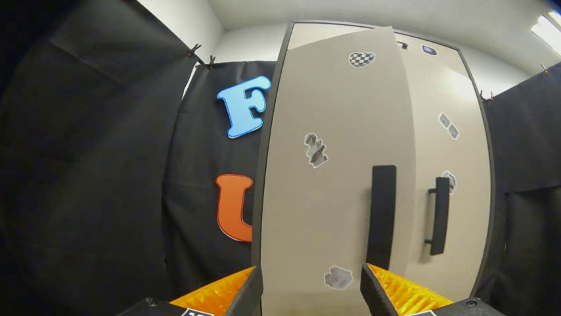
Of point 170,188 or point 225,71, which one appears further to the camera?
point 225,71

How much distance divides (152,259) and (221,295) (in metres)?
0.864

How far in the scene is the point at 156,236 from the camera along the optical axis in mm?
726

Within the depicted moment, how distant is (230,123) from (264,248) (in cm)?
79.8

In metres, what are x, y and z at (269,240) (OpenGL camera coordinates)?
(-0.022, -0.153, -0.325)

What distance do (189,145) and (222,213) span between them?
382 millimetres

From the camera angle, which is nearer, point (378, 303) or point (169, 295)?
point (378, 303)

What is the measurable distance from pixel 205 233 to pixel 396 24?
9.455 ft

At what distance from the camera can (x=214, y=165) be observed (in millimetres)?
922

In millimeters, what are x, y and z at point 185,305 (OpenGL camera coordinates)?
(-56, -84, -76)

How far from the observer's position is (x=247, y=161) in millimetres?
949

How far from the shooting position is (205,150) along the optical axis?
0.941 m

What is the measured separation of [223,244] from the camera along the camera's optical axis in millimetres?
803

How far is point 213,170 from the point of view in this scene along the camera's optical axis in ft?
2.997

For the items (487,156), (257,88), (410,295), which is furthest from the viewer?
(257,88)

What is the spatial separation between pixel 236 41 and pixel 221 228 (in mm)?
2027

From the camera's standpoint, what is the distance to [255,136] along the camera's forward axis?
0.994 m

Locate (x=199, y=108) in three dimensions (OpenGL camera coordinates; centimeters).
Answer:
(-42.5, 28.9, -100.3)

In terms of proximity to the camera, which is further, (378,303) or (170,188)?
(170,188)

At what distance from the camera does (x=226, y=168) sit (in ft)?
3.040

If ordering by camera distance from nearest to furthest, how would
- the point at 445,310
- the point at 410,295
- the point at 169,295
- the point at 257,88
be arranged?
1. the point at 445,310
2. the point at 410,295
3. the point at 169,295
4. the point at 257,88

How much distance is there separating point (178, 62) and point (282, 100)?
86.7cm

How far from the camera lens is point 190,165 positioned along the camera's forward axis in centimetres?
89.3
